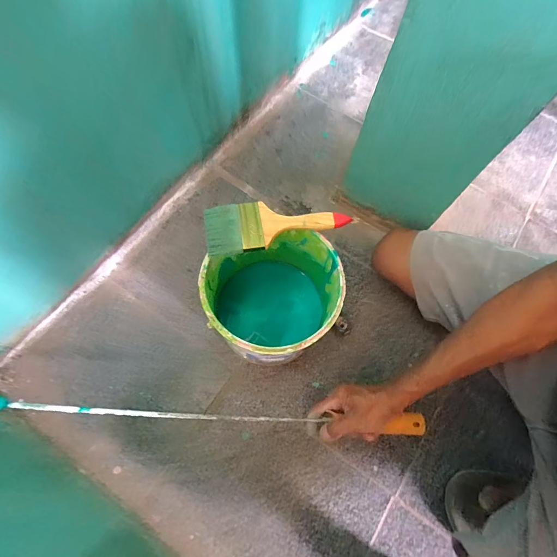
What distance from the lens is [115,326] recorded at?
0.562 m

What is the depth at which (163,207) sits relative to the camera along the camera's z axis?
0.637 m

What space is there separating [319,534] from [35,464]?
0.396 metres

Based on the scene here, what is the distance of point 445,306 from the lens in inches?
18.19

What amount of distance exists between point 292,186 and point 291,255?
0.219 metres

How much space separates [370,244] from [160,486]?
544mm

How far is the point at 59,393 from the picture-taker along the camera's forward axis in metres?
0.512

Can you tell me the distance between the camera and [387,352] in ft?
1.854

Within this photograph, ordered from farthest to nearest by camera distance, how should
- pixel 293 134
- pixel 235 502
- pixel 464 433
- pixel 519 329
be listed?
pixel 293 134, pixel 464 433, pixel 235 502, pixel 519 329

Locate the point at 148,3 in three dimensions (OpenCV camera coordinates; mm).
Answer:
(-170, -360, 419)

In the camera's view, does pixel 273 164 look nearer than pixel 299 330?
No

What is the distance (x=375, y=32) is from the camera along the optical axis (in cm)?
87.6

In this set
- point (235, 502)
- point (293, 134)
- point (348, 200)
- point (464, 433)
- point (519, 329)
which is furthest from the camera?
point (293, 134)

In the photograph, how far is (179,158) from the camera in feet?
2.013

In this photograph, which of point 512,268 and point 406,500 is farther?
point 406,500

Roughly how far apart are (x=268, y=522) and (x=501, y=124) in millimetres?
612

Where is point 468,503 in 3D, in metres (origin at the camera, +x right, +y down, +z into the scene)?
(0.282, 0.334, 0.475)

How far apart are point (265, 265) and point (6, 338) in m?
0.423

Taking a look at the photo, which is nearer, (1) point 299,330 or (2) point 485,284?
(2) point 485,284

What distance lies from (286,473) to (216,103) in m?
0.650

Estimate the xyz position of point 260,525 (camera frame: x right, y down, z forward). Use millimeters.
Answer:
(-26, 358, 466)

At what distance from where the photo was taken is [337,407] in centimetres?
44.1

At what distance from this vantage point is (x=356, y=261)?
0.627m
